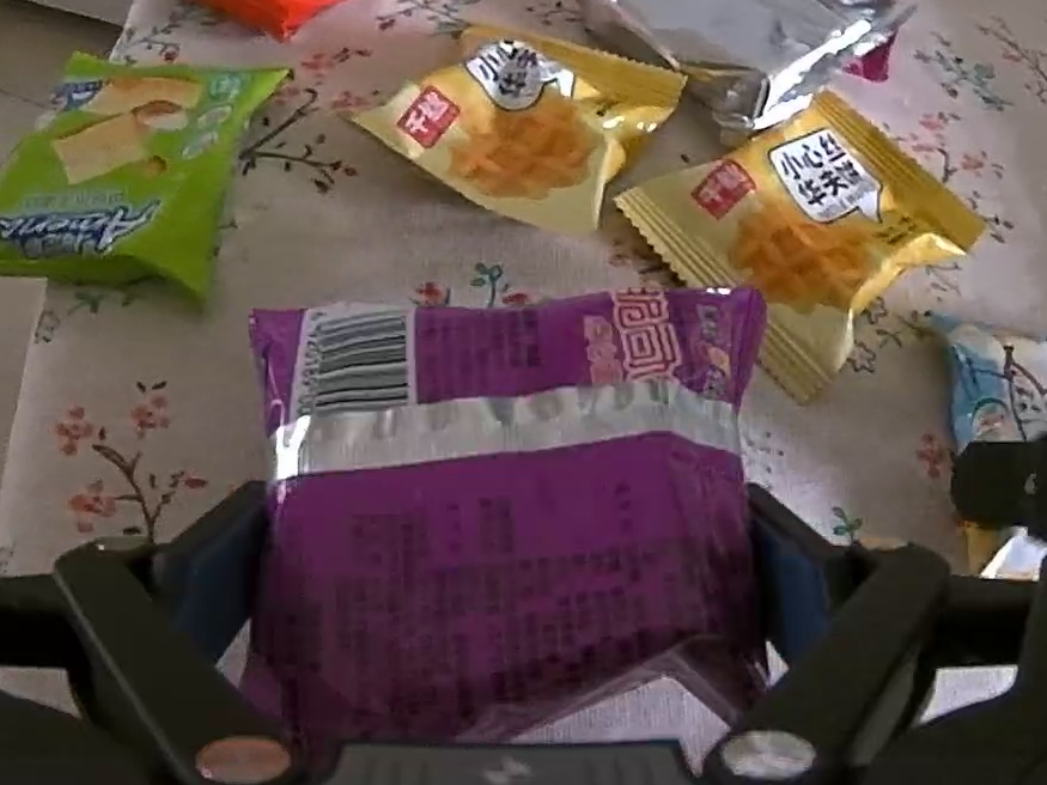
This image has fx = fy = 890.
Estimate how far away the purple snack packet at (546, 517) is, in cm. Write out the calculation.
Actual size: about 6.7 cm
Opposite edges: (270, 530), (744, 508)
Size in pixels = sqrt((744 - 270)^2 + (530 - 508)^2) = 475 px
Depth = focal length * actual size / size in pixels = 890 * 6.7 / 475 = 12.6 cm
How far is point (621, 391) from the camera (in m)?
0.130
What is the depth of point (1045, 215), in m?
0.259
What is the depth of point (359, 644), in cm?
11.1
